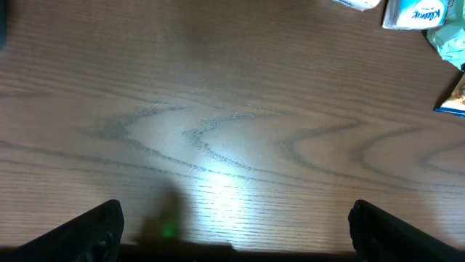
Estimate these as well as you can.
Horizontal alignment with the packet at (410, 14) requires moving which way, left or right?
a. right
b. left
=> a. right
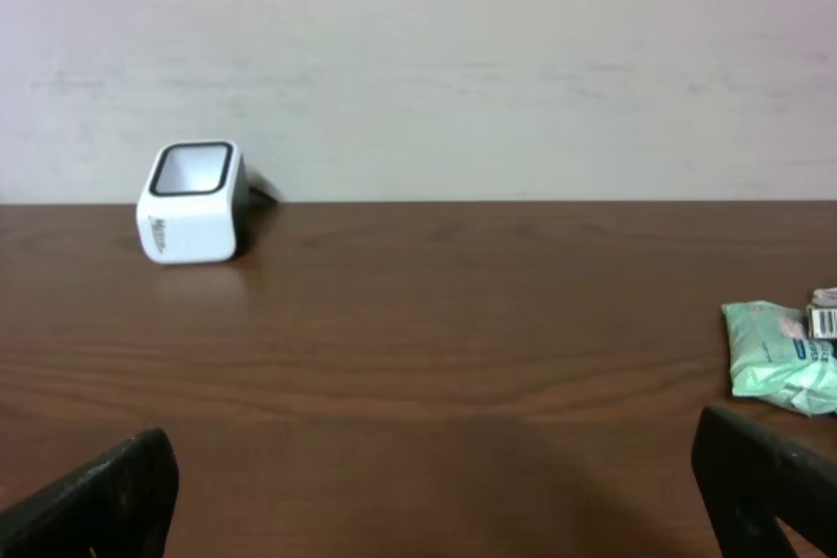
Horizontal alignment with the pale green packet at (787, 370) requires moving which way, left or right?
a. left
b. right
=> b. right
